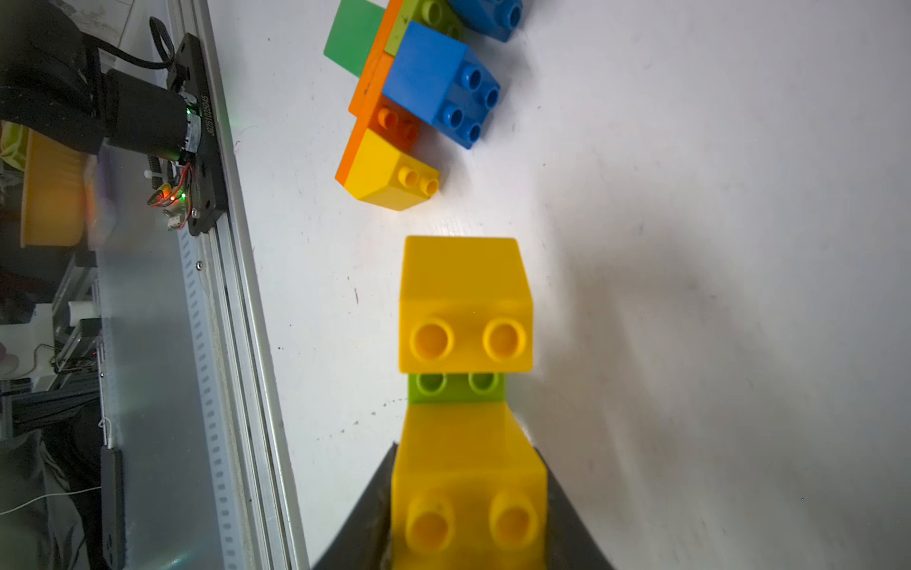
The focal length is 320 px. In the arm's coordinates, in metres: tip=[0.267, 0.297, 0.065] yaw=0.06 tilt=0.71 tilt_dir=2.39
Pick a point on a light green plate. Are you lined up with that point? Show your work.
Light green plate: pixel (456, 388)
Going straight down, the gripper lands at: (525, 405)
Offset right in the image ≈ 0.001 m
Offset up in the image ≈ 0.022 m
Image right, in the arm's axes = (cos(yaw), sin(yaw)) = (cos(0.06), sin(0.06)) = (0.998, 0.060)
Image up, in the arm's axes = (-sin(yaw), cos(yaw)) = (-0.060, 0.998)
Move = offset right · image right + offset up · image up = 0.001 · (0.998, 0.060) + 0.022 · (-0.060, 0.998) = (0.000, 0.022) m
Target = tip + move = (0.267, 0.297) + (0.000, 0.022) = (0.267, 0.319) m
Distance to move = √(0.000² + 0.022²) = 0.022 m
Lined up (within 0.02 m)? 0.022 ≥ 0.02, so no
